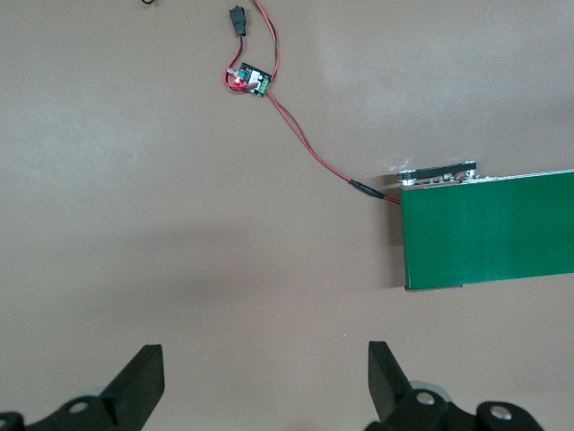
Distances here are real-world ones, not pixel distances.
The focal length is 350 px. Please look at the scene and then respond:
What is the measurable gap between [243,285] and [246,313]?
2.03 inches

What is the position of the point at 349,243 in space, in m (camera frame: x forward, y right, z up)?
(0.577, 0.099, -0.040)

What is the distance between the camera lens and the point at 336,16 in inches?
20.24

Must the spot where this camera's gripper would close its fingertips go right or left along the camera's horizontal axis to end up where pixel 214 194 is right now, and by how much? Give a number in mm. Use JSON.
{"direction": "left", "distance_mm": 112}

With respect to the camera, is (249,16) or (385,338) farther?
(385,338)

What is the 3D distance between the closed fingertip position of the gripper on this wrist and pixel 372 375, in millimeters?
50

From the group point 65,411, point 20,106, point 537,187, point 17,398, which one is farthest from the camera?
point 17,398

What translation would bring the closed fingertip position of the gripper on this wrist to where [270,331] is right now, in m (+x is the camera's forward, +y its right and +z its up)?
(0.447, -0.024, -0.135)

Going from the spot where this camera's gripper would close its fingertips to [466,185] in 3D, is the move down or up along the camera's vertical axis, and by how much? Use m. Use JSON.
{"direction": "up", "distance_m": 0.110}

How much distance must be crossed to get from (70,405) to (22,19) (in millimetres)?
655

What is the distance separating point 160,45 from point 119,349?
1.726 ft

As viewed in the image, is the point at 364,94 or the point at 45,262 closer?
the point at 364,94

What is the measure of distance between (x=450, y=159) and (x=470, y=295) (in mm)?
234

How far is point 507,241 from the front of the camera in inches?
19.45

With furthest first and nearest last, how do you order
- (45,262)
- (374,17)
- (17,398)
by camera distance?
(17,398)
(45,262)
(374,17)

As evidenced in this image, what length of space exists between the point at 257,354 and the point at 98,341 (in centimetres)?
29.2

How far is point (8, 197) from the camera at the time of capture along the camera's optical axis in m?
0.582

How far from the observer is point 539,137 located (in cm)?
53.5

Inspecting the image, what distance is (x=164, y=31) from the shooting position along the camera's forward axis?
1.726ft

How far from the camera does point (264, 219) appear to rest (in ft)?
1.885

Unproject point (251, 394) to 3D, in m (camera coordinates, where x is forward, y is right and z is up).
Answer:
(0.636, -0.070, -0.322)

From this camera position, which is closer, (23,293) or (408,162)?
(408,162)

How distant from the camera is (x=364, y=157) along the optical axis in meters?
0.550

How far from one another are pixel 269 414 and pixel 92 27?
0.717 meters

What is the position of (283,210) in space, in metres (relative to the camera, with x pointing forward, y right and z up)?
(0.571, -0.010, 0.014)

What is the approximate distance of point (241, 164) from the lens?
1.835 ft

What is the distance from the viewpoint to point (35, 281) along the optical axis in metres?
0.610
